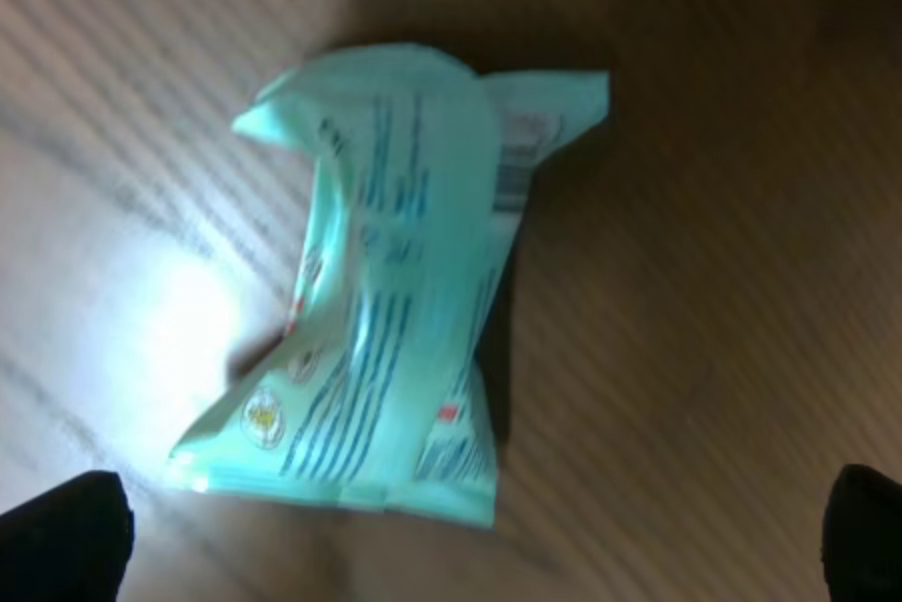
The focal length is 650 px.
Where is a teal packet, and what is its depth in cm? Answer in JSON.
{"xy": [349, 427], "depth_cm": 14.0}
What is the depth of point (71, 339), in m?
0.18
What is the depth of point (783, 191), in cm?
17.3
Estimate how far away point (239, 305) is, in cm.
17.6
